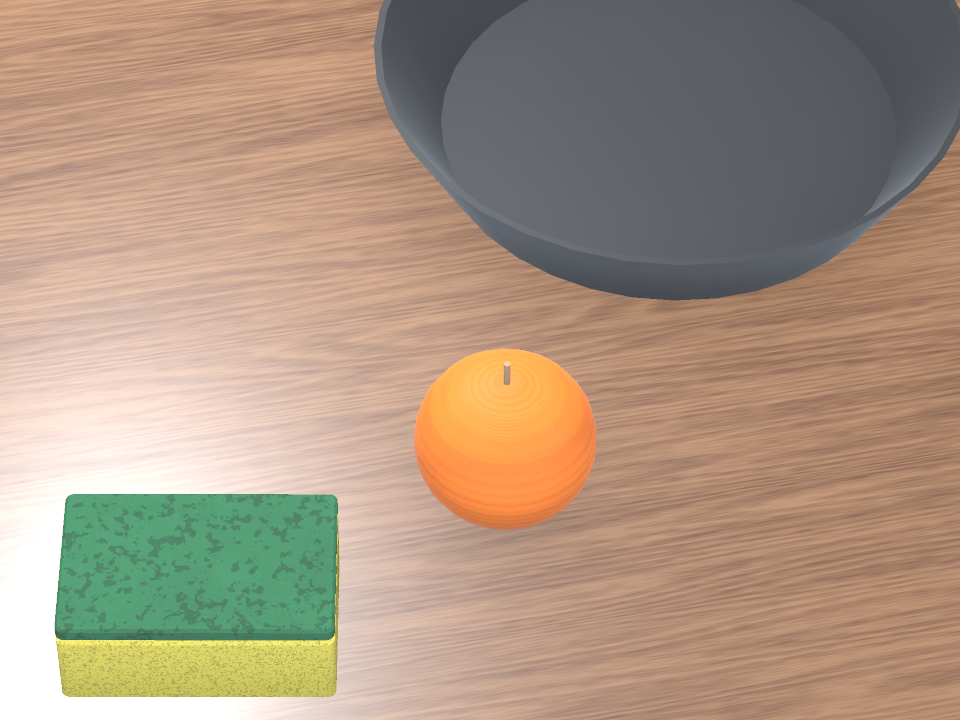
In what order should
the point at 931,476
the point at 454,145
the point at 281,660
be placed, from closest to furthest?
the point at 281,660 < the point at 931,476 < the point at 454,145

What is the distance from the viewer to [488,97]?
1.543 m

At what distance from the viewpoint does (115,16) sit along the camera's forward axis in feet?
5.183

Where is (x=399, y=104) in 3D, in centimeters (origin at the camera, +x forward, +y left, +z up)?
(149.1, 3.2, 10.2)

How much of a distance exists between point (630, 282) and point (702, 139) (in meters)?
0.101

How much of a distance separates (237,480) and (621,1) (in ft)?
0.996

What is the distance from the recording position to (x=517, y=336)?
57.42 inches

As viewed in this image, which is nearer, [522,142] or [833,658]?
[833,658]

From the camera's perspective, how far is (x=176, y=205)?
1.505 m

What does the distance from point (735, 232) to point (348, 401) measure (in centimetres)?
17.5

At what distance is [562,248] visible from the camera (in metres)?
1.432

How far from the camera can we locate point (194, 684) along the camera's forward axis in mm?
1331

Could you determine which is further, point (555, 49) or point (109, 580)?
point (555, 49)

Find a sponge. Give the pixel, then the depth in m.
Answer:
(198, 595), 1.319 m

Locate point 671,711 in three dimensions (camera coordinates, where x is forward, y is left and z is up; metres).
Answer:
(1.336, -0.068, -0.125)

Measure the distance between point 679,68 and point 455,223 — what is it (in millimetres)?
127

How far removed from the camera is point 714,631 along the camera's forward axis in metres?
1.361

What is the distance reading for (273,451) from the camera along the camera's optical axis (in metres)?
1.417
